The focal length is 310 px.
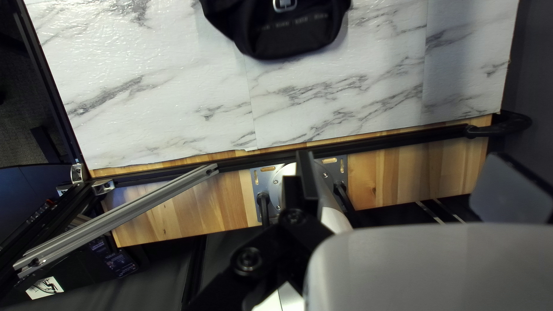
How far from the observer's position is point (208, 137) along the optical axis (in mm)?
541

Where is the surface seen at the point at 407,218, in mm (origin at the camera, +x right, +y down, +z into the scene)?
(459, 207, 1015)

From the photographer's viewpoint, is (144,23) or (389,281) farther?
(144,23)

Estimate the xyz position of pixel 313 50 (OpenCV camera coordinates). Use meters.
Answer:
(0.069, -0.170, 0.487)

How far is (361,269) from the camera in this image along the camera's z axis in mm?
68

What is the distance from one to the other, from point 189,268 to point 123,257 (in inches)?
9.41

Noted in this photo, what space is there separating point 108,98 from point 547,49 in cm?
73.1

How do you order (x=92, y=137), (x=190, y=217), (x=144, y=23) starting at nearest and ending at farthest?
(x=144, y=23) < (x=92, y=137) < (x=190, y=217)

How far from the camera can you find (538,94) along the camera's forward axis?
53.2 centimetres

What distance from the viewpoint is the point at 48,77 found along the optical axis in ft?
1.588

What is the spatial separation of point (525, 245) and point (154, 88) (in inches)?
20.32

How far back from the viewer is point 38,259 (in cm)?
33.8

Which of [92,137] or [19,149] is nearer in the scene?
[92,137]

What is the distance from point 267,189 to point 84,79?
0.363m

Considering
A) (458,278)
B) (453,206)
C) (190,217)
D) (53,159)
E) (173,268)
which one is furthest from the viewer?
(53,159)

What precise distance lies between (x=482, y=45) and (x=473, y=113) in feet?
0.393

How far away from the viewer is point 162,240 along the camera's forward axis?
24.56 inches

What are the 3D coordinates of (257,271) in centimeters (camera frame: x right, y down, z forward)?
(-0.4, 3.4, 9.0)

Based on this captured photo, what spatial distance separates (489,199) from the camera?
13.8cm

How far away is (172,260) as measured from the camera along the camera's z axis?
105.4cm

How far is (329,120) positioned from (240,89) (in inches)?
6.57

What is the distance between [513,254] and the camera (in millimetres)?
69

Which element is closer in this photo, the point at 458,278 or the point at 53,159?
the point at 458,278
